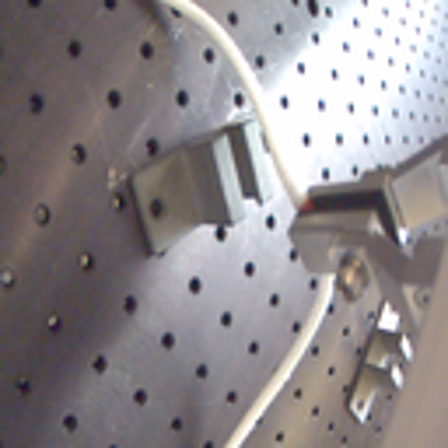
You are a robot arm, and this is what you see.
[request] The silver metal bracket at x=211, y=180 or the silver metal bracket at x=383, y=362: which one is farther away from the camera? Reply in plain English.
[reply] The silver metal bracket at x=383, y=362.
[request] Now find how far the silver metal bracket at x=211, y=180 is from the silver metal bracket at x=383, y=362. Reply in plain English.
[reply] Just about 21.2 cm.
